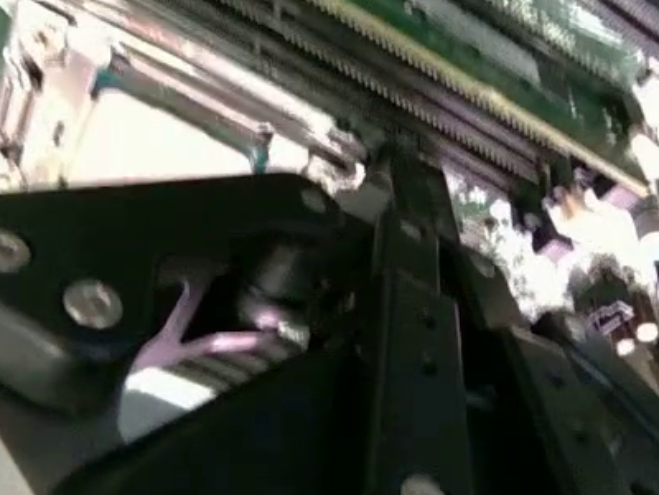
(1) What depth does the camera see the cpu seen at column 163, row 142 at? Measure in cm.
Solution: 15.6 cm
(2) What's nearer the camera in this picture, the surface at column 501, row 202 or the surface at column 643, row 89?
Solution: the surface at column 643, row 89
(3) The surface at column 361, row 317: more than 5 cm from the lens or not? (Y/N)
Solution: Y
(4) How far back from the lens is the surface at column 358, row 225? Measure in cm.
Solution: 12.0 cm
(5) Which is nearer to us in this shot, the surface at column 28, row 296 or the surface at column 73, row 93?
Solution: the surface at column 28, row 296
